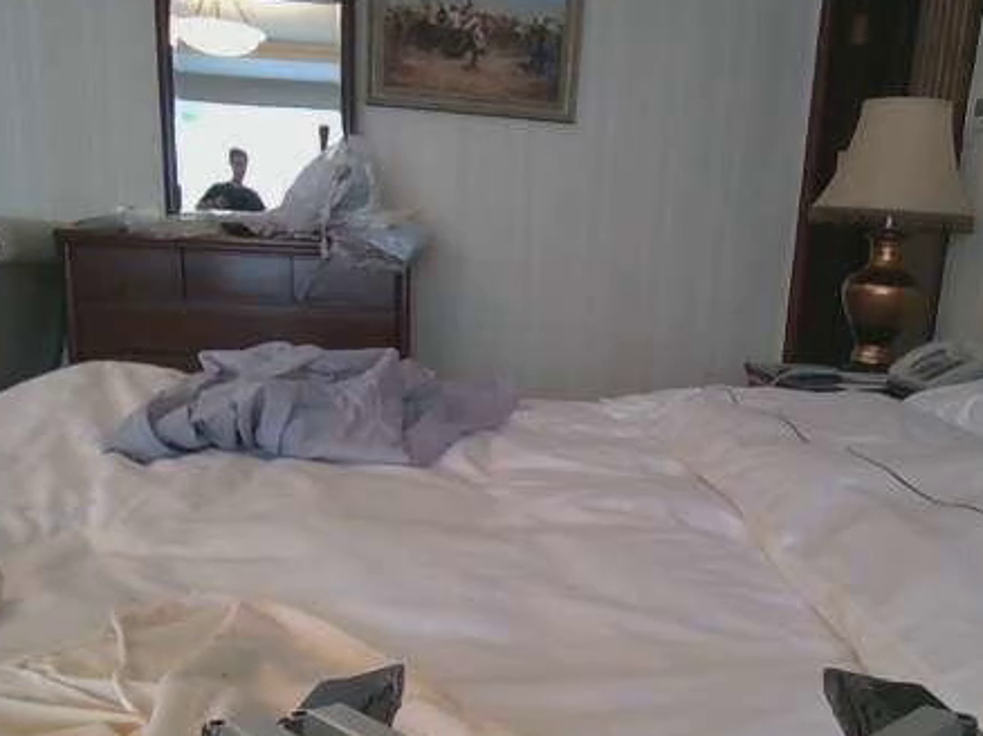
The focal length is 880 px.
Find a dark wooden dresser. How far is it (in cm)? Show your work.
Position in the image: (149, 297)
Endpoints: (67, 295), (410, 313)
Size in the image = √((410 - 67)² + (313 - 295)²) = 343 px
Real size ≈ 113.8 cm
Distance = focal length · real size / size in the image = 880 · 113.8 / 343 = 292.0 cm
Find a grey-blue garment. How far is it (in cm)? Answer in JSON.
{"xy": [364, 407], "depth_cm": 120.0}
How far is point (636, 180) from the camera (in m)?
3.540
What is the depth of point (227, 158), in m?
3.308
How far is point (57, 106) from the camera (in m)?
3.211
